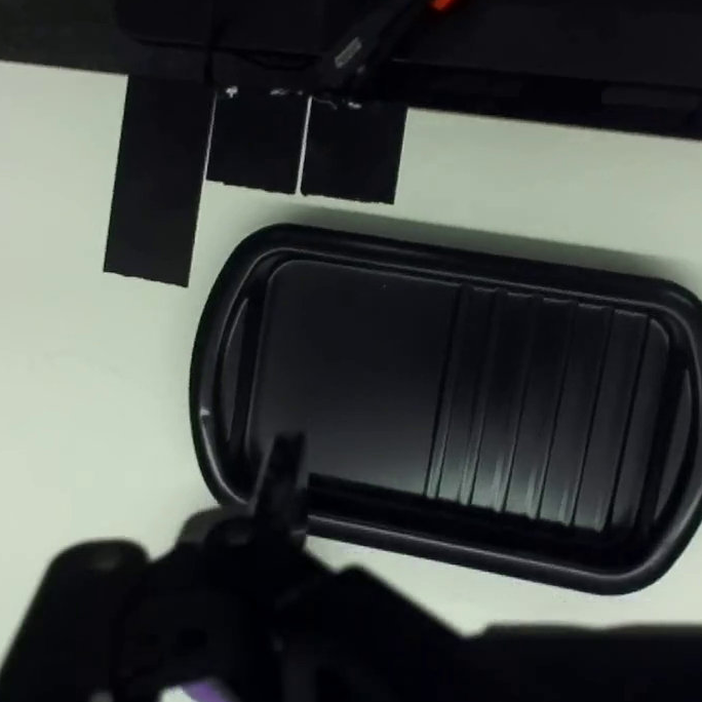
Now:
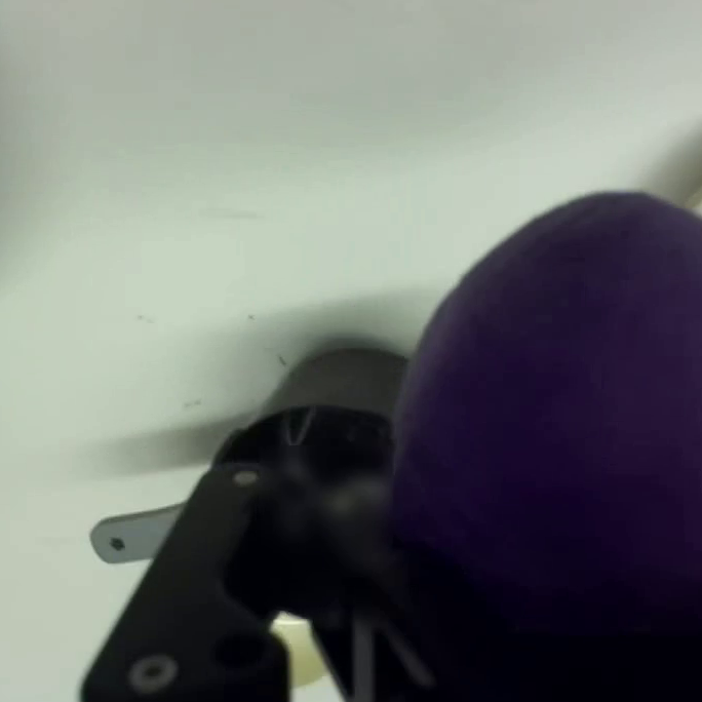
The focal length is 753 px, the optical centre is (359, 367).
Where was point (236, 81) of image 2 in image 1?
[1, 568]
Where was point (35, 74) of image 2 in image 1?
out of view
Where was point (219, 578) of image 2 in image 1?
on the gripper
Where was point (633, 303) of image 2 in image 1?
moved
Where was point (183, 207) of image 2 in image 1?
out of view
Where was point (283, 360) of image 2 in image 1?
out of view
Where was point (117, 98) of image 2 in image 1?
out of view
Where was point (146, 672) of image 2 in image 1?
on the gripper
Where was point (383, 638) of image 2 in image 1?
on the gripper
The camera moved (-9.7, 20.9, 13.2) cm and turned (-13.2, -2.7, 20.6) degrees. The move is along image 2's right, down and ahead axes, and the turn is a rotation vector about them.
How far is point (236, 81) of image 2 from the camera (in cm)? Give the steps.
In image 1: (1, 568)
Lens distortion: small
Without the rotation = (1, 568) rotated by (13.2, 2.7, -20.6) degrees = (116, 490)
Disparity in y = 490 - 81 = 409 px
Pixels from centre = 490 - 367 = 123 px
Depth = (focal length * move down - pixels from centre * move ahead) / disparity = (753 * 20.9 - 123 * 13.2) / 409 = (15737.7 - 1623.6) / 409 = 14114.1 / 409 = 34.5 cm
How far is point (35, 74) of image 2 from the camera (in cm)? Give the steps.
In image 1: out of view, so can't triangulate
Depth ~ 35.5 cm
